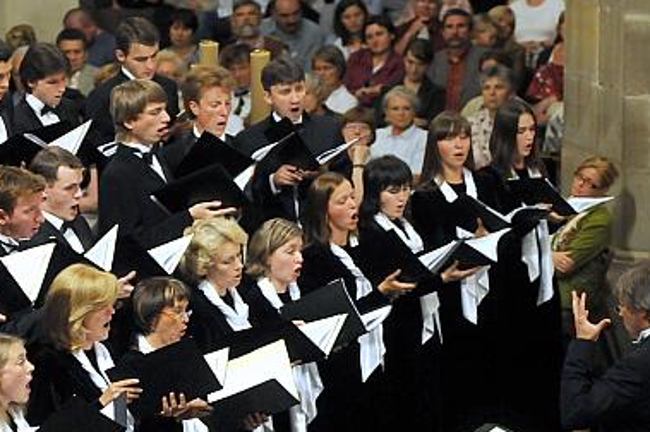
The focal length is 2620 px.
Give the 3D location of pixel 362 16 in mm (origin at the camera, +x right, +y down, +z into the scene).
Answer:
(215, -1138, 14949)

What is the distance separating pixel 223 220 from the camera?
28.9 ft

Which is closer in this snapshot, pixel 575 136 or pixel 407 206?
pixel 407 206

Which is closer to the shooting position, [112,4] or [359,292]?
[359,292]

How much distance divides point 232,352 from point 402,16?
26.3 ft

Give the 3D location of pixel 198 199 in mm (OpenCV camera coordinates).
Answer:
(-474, -61, 9811)

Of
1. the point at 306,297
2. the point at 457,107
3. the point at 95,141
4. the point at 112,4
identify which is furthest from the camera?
the point at 112,4

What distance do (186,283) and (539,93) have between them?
17.1 feet

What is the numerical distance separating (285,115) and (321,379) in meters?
2.30

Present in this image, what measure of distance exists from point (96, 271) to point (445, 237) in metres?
2.65

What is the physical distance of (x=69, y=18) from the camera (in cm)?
1428

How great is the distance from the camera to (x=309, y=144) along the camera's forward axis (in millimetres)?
11311

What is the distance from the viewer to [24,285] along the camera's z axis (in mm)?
8666

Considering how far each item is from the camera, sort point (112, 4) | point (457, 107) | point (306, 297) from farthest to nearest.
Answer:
point (112, 4) → point (457, 107) → point (306, 297)

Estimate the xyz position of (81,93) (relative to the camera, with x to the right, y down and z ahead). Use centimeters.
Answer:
(-116, -59, 1259)

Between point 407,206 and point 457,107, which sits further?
point 457,107

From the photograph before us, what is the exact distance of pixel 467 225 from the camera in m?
10.3

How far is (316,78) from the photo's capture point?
494 inches

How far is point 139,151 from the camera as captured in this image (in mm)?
10334

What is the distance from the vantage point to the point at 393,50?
14.5m

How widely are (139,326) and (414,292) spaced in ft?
6.02

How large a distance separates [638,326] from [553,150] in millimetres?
5344

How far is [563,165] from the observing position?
12.3 meters
